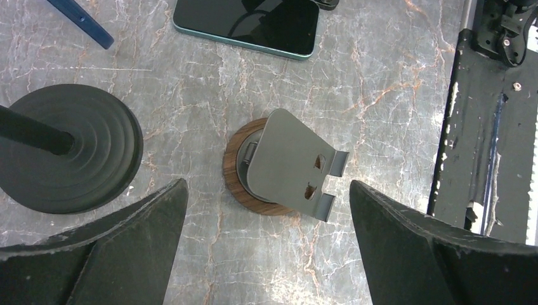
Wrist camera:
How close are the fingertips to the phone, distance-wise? roughly 0.204 meters
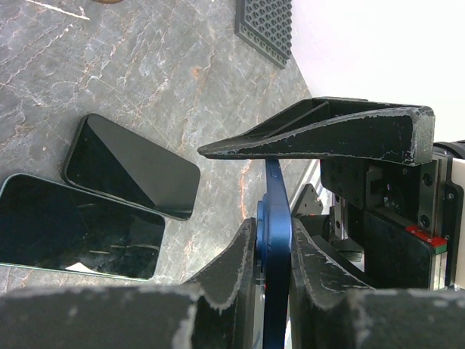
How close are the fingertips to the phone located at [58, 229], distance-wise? roughly 0.226 meters
